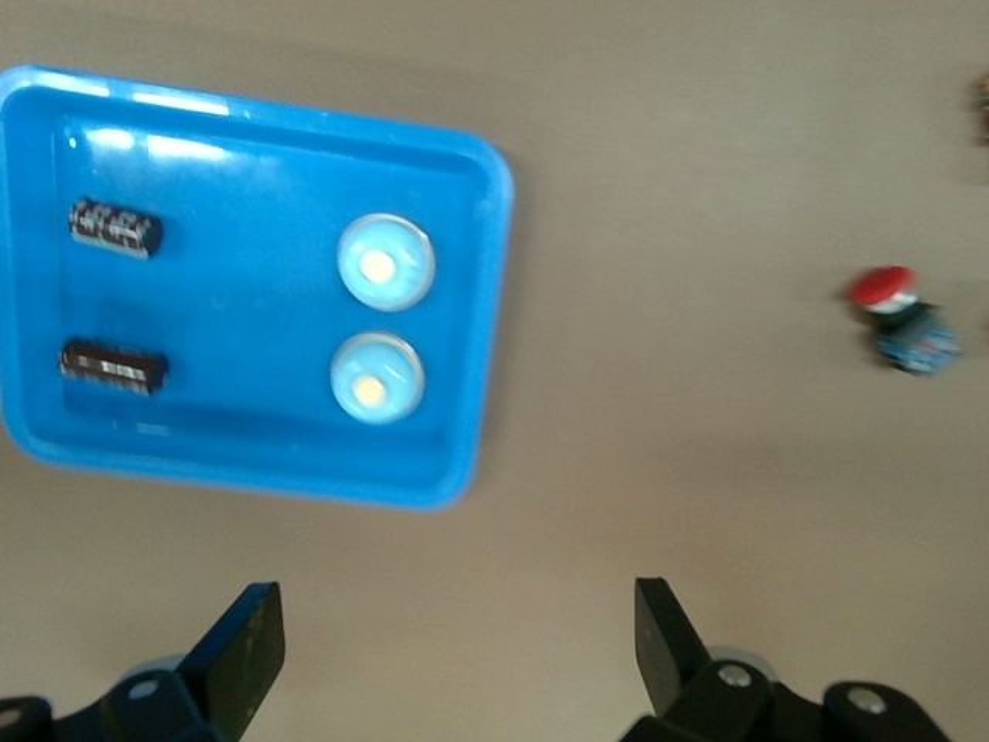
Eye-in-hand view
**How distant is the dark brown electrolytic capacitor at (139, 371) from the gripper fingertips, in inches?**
13.5 in.

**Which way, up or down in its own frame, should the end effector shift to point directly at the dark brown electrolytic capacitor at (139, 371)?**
Up.

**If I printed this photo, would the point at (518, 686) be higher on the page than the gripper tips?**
No.

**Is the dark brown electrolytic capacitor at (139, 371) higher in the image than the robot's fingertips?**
Yes.

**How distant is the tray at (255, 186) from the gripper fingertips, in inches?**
13.4 in.

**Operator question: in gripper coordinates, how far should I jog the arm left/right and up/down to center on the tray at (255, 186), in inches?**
Left by 6.0 in, then up by 6.2 in.

